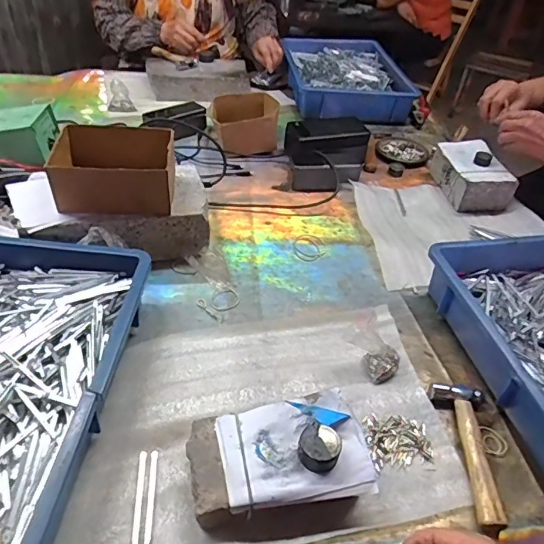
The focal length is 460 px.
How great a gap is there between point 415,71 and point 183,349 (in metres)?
2.143

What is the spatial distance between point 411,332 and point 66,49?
1.583 m

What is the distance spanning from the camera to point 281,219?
76.9 centimetres

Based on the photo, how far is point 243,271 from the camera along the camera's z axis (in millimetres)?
670

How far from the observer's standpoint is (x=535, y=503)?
17.42 inches

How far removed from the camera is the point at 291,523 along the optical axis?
0.413 metres

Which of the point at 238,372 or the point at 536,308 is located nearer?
the point at 238,372

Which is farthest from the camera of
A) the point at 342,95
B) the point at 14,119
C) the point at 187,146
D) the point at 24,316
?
the point at 342,95

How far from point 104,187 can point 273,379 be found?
1.063 ft

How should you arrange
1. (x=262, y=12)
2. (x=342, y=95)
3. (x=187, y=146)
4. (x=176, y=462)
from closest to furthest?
(x=176, y=462) → (x=187, y=146) → (x=342, y=95) → (x=262, y=12)

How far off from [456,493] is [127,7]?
1332 mm

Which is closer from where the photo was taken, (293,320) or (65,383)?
(65,383)

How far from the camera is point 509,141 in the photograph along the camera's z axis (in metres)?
0.771

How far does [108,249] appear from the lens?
0.580 m

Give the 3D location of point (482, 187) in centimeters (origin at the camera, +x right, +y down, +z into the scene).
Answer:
(35.4, -14.2, 77.6)

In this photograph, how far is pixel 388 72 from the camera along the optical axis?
1.144 m

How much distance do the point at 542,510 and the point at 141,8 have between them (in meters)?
1.368

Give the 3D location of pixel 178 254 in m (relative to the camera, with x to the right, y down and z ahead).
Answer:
(-0.135, -0.025, 0.670)

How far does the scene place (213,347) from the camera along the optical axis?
54.9 cm

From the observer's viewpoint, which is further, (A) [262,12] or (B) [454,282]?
(A) [262,12]

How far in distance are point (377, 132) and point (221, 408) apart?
73.5 cm

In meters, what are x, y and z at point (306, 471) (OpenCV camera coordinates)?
(0.031, 0.181, 0.414)

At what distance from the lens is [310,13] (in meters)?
2.019
